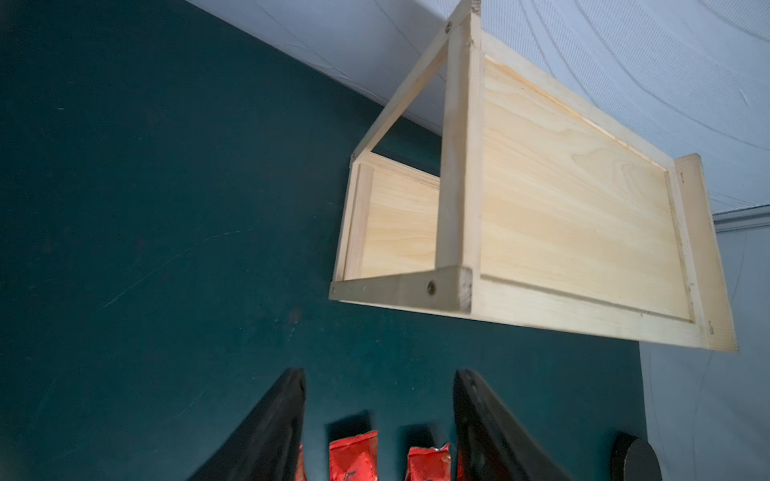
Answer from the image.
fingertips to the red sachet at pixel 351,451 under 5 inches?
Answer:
no
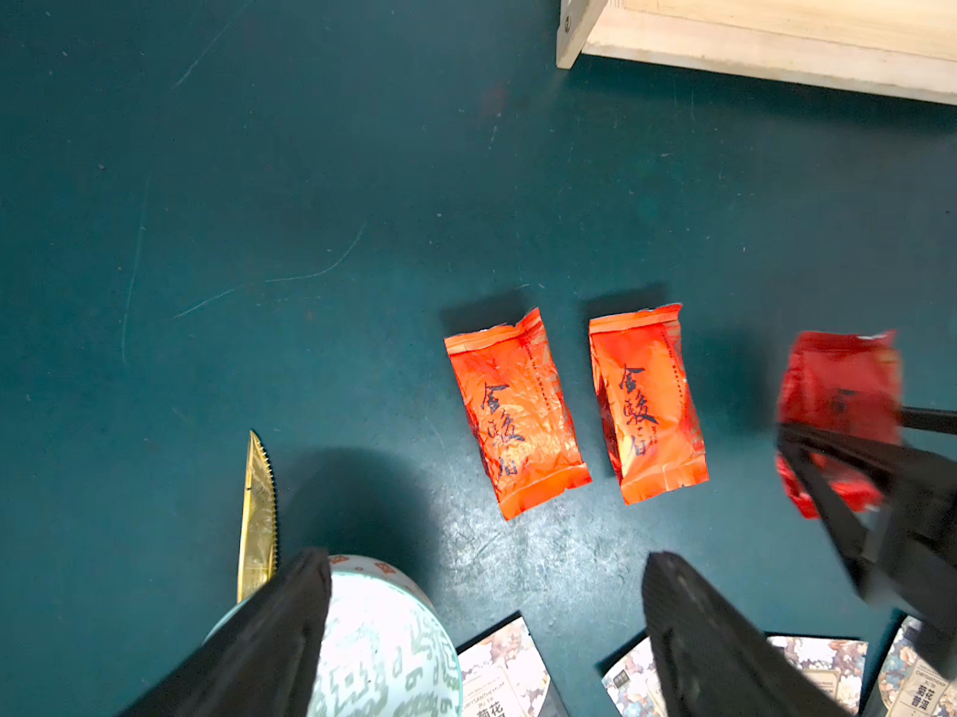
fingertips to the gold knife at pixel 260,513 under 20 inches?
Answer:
yes
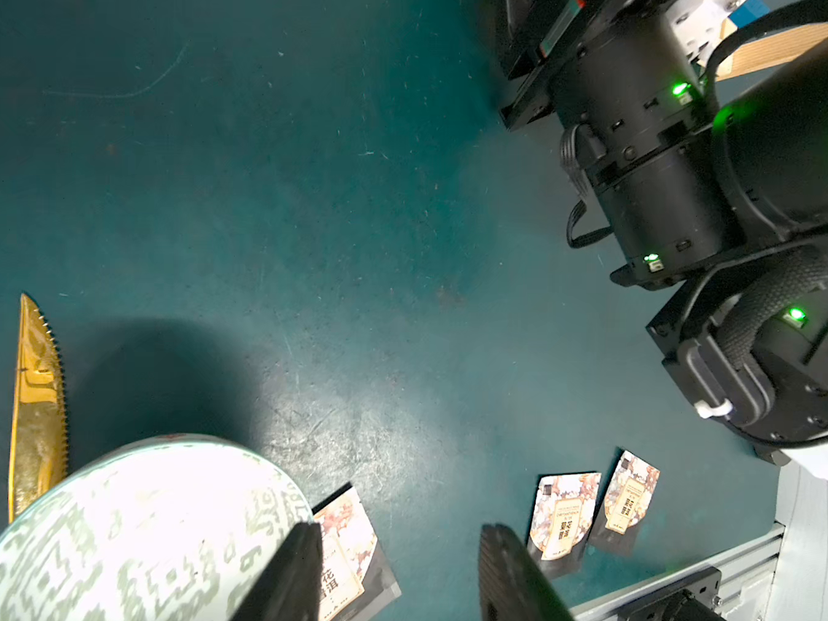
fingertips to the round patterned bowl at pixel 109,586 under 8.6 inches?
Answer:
yes
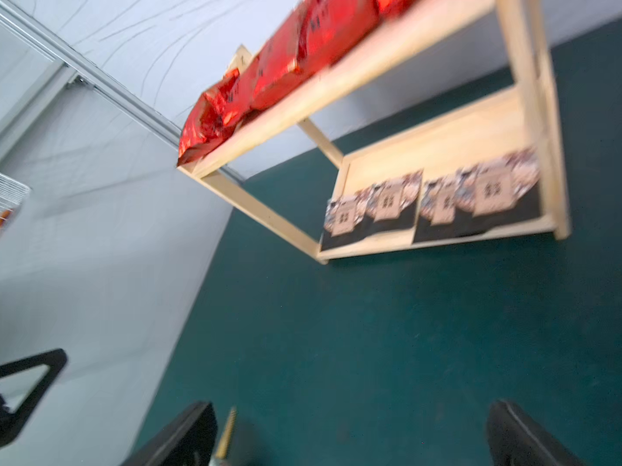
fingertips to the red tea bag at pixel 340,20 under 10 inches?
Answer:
yes
